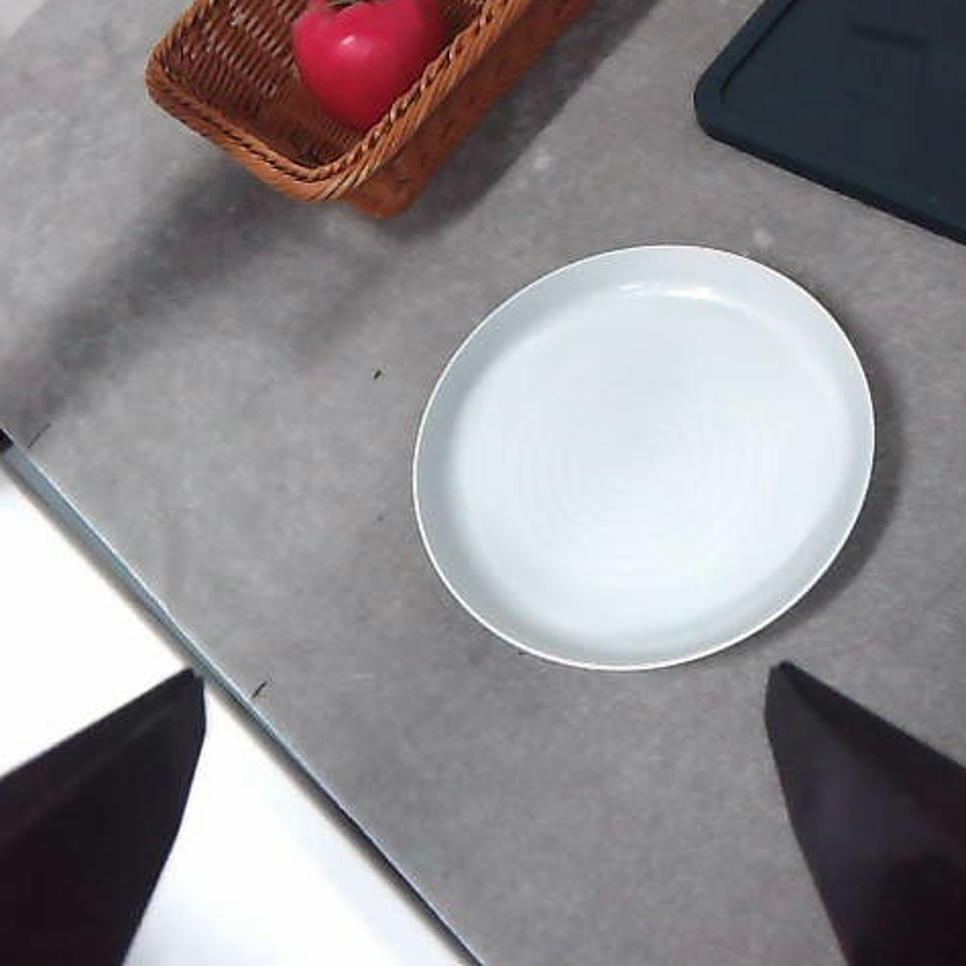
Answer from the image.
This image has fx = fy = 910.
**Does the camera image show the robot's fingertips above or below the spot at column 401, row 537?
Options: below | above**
below

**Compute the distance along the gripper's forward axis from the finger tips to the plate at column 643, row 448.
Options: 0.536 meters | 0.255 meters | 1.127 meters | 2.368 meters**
0.255 meters

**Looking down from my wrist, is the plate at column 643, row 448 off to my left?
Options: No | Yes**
No

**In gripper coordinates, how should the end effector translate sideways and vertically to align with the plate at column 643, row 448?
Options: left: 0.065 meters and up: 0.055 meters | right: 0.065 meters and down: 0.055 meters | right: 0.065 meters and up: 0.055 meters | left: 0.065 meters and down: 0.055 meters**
right: 0.065 meters and down: 0.055 meters

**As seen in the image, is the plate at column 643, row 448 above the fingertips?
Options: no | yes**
yes

